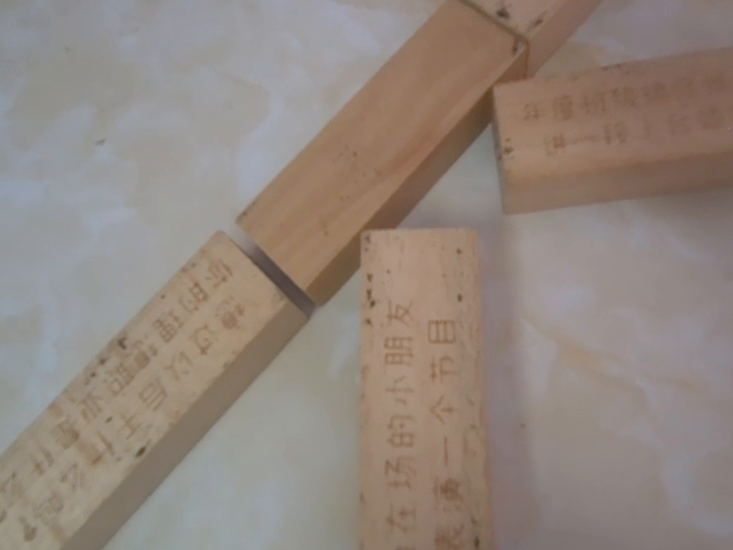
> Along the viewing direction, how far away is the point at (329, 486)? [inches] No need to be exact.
Approx. 4 in
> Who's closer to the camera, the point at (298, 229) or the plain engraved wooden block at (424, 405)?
The plain engraved wooden block at (424, 405)
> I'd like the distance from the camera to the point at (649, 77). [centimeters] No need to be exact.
Approx. 11 cm
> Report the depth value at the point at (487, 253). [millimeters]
Approx. 116 mm
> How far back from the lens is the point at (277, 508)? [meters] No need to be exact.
Approx. 0.11 m
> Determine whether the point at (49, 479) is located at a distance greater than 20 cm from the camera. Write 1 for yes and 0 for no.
0
